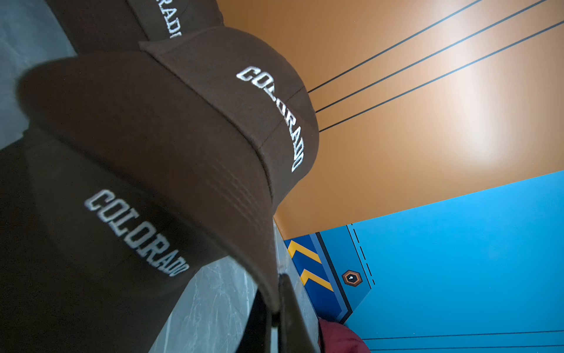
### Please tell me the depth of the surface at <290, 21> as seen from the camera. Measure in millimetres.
354

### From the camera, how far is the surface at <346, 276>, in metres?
0.485

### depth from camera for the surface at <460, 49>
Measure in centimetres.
30.9

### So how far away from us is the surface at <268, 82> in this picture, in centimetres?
12.6

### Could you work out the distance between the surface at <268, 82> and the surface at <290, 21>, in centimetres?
30.6

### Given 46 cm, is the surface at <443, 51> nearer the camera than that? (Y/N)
Y

